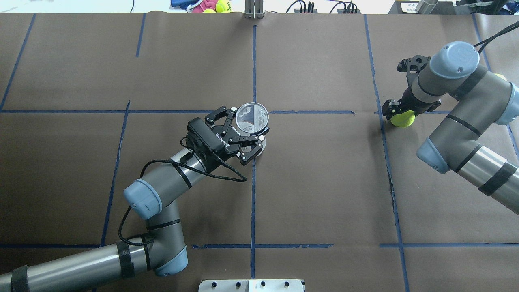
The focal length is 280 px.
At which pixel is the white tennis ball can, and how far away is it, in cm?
(251, 117), 74.7 cm
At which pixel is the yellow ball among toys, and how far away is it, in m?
(222, 6), 1.113 m
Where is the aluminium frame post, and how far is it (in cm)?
(253, 8), 99.0 cm
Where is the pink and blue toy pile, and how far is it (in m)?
(191, 6), 1.163 m
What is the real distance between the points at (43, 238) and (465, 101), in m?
1.069
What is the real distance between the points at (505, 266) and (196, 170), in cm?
83.2
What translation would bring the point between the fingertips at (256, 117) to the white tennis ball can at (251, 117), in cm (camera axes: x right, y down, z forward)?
-1.3, -0.7, 6.9
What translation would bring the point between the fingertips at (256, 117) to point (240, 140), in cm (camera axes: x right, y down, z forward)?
-3.4, 5.6, -5.2
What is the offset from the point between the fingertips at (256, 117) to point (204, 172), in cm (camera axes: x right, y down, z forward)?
-10.7, 12.1, -9.2
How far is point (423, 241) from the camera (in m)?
0.763
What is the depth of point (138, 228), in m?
0.767
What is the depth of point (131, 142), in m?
0.856
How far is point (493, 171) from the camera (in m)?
0.543
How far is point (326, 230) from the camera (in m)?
0.770
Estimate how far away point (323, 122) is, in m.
0.891
